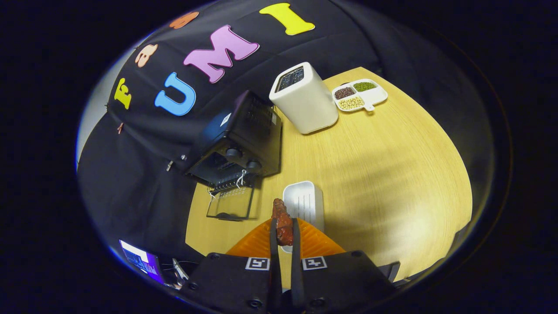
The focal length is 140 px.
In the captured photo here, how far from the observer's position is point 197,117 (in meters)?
0.767

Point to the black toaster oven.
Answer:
(239, 141)

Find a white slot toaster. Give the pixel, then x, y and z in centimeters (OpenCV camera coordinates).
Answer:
(304,98), at (4.5, -16.0, 27.7)

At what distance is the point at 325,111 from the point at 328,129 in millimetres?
68

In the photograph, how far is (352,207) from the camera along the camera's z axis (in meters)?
0.228

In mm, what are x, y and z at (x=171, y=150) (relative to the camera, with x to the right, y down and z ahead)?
(-906, -114, 890)

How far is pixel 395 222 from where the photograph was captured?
0.161m

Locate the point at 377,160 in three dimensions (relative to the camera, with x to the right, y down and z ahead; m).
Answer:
(0.188, -0.006, 0.241)

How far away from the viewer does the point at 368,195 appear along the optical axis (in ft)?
0.724

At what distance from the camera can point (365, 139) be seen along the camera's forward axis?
0.919ft

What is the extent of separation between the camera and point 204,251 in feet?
1.365

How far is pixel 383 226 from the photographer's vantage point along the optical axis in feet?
0.562

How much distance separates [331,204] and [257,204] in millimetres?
211

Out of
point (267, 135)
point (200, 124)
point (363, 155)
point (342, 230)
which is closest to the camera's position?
point (342, 230)

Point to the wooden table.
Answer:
[383,174]

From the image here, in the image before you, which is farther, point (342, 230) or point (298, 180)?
point (298, 180)

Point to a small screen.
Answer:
(141,261)

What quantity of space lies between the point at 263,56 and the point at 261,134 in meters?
0.518

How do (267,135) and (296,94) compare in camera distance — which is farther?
(267,135)

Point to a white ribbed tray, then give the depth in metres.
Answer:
(305, 200), 0.269 metres

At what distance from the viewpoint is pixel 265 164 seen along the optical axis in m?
0.345

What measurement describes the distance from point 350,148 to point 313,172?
0.358ft
